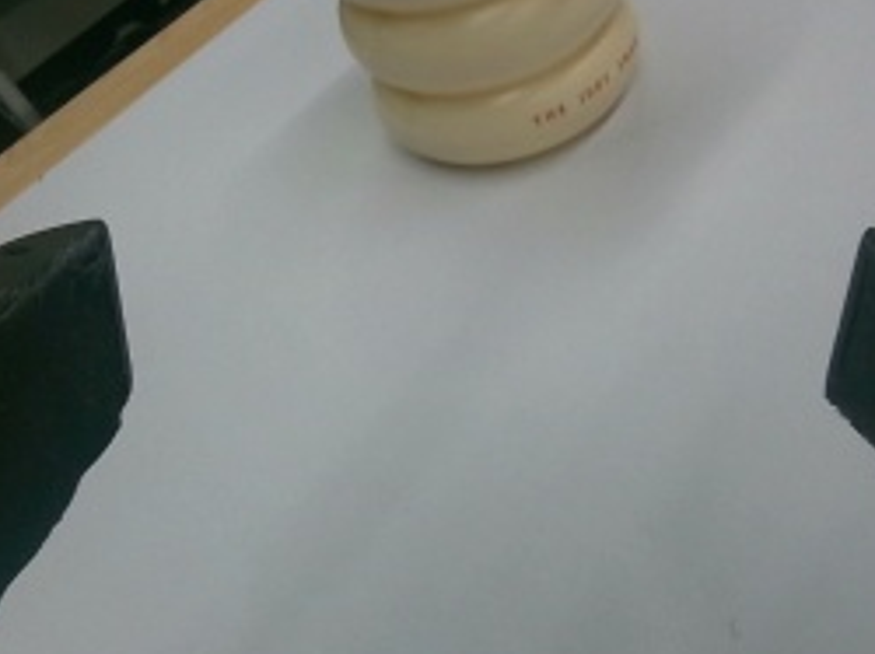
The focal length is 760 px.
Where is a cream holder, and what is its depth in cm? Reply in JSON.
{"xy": [481, 15], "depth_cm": 23.1}
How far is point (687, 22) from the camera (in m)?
0.30
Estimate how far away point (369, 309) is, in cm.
25.4
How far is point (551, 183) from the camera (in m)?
0.27
